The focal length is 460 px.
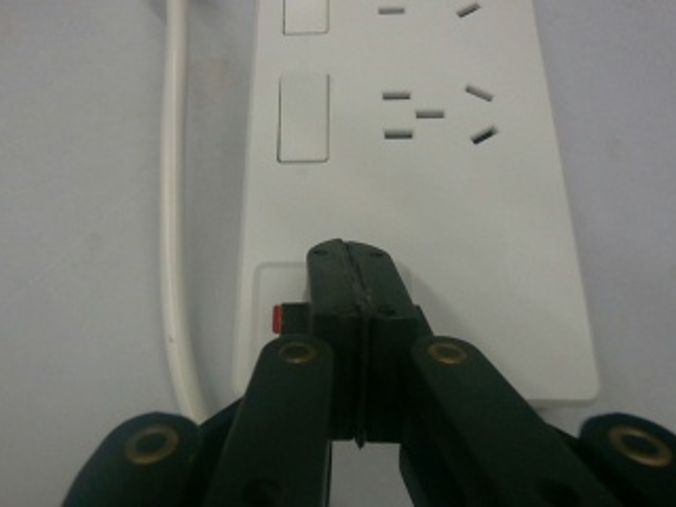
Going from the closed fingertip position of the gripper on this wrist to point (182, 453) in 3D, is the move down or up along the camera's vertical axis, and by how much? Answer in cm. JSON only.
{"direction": "down", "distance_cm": 1.8}

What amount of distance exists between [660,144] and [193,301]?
0.15m

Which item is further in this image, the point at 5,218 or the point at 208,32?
the point at 208,32

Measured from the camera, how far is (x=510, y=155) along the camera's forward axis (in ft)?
0.41

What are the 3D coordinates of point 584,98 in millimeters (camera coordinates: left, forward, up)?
(-82, 159, 52)

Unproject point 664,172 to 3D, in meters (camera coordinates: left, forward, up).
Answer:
(-0.102, 0.151, 0.025)

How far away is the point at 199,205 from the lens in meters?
0.14

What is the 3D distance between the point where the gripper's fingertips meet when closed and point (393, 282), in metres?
0.03

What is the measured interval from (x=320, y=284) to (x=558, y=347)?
63 mm

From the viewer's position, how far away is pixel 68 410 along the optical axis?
0.406 feet

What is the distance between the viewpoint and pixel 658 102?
15.9cm

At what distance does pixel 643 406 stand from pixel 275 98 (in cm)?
13.1

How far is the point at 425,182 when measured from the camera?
122 mm

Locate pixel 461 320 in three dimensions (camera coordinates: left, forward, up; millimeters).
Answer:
(-29, 111, -16)

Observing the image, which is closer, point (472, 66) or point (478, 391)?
point (478, 391)

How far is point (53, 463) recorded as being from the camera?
4.69 inches

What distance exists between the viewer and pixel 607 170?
0.15 meters

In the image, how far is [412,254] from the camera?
11.6cm

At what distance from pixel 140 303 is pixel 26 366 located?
3.7 cm

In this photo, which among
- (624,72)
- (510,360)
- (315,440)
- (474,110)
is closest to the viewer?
(315,440)

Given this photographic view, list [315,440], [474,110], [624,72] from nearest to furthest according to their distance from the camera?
1. [315,440]
2. [474,110]
3. [624,72]

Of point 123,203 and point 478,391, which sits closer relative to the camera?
point 478,391

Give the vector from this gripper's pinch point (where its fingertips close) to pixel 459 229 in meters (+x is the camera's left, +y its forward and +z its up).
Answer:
(-0.030, 0.005, 0.013)

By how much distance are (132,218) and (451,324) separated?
0.10 metres

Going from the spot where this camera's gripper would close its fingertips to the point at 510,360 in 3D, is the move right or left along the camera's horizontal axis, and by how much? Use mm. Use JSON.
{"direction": "right", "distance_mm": 39}

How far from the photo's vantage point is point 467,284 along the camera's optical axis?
11.4 centimetres
